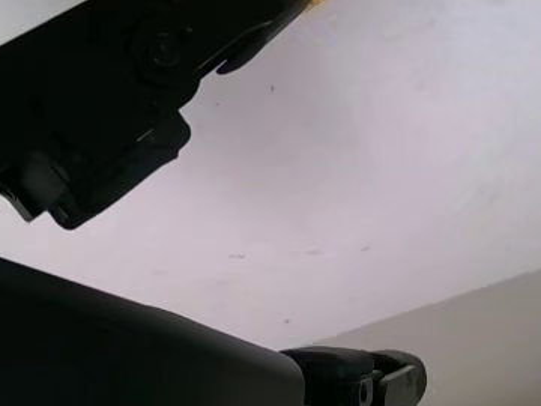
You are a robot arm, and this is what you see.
Looking at this photo, what's the depth of the spot at pixel (465, 298)? Answer in a sentence.
=> From the viewpoint of this photo, the spot at pixel (465, 298) is 0.683 m away.
Now determine: the spot at pixel (516, 363) or the spot at pixel (289, 45), which is farther from the camera? Answer in a sentence.
=> Between the spot at pixel (516, 363) and the spot at pixel (289, 45), the one lying at greater depth is the spot at pixel (516, 363).
Say how far the spot at pixel (516, 363) is from the spot at pixel (233, 218). Answer in a sentence.
=> A string stretched from the spot at pixel (516, 363) to the spot at pixel (233, 218) would measure 0.528 m.
